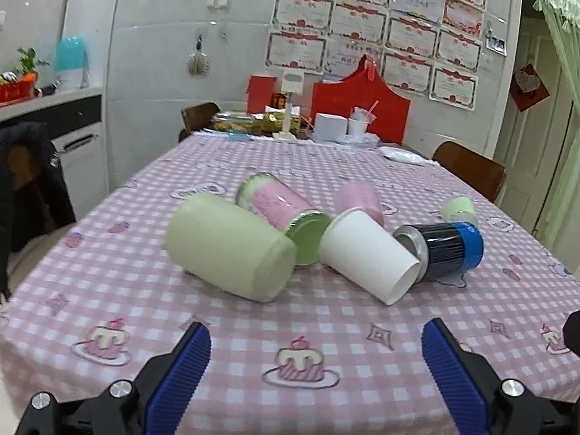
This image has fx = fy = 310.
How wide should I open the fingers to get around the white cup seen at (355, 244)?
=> about 0.060 metres
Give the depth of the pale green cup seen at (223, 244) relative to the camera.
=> about 0.247 metres
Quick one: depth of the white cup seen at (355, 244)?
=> about 0.302 metres
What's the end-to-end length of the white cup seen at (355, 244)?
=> about 0.102 metres
